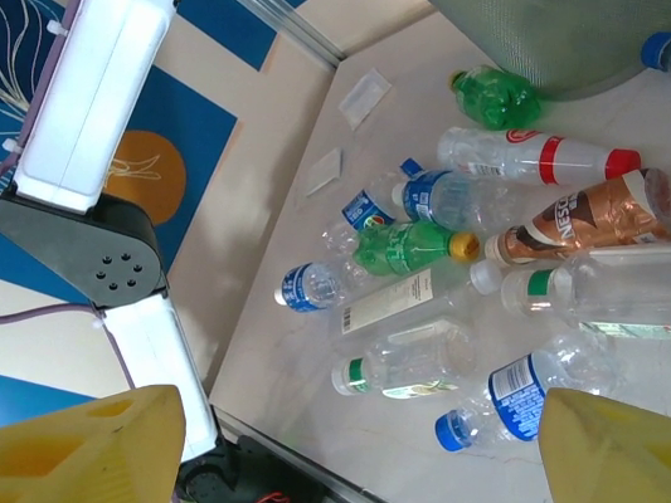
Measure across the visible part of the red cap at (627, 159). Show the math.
Real size ≈ 2.8 cm
Opposite edges: (606, 166), (640, 156)
Size in the image = √((640 − 606)² + (166 − 156)²) = 35 px
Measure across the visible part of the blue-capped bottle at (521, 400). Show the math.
Real size ≈ 15.6 cm
Opposite edges: (442, 446), (611, 349)
Size in the image = √((611 − 442)² + (446 − 349)²) = 195 px
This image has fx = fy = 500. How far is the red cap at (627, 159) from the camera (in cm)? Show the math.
Distance = focal length × real size / size in the image = 500 × 2.8 / 35 = 40.0 cm
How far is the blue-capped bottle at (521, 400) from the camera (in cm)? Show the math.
Distance = focal length × real size / size in the image = 500 × 15.6 / 195 = 40.0 cm
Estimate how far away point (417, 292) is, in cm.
48.1
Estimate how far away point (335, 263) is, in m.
0.63
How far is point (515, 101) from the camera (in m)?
0.51
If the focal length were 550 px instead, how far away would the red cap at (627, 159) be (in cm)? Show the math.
Distance = focal length × real size / size in the image = 550 × 2.8 / 35 = 44.0 cm
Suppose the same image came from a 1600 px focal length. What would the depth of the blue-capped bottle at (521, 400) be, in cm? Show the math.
Distance = focal length × real size / size in the image = 1600 × 15.6 / 195 = 128.0 cm
